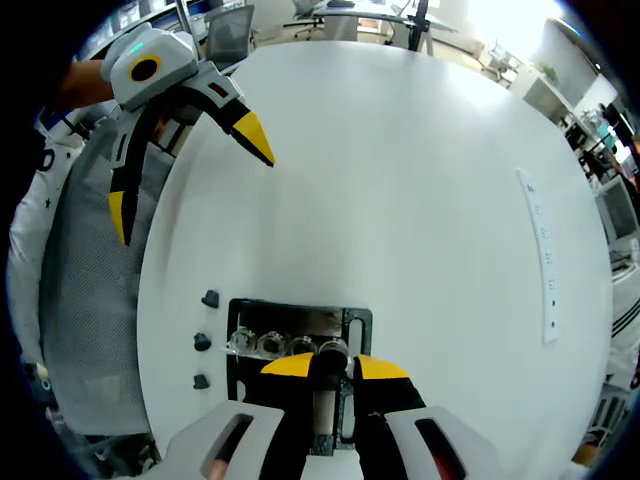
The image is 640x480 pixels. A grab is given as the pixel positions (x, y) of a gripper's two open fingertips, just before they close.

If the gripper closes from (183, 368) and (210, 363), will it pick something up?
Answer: No

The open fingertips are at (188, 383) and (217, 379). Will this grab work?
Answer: Yes

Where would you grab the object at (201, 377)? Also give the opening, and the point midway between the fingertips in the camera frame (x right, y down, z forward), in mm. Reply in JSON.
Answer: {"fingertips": [[192, 365], [211, 396]], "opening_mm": 40, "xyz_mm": [-138, 137, 168]}

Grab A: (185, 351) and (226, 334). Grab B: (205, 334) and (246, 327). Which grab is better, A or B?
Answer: A

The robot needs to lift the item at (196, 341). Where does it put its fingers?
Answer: [[192, 357], [215, 327]]

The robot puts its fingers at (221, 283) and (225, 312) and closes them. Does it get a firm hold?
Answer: No

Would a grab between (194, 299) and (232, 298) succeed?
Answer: Yes

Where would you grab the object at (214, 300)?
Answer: [[211, 318], [214, 281]]

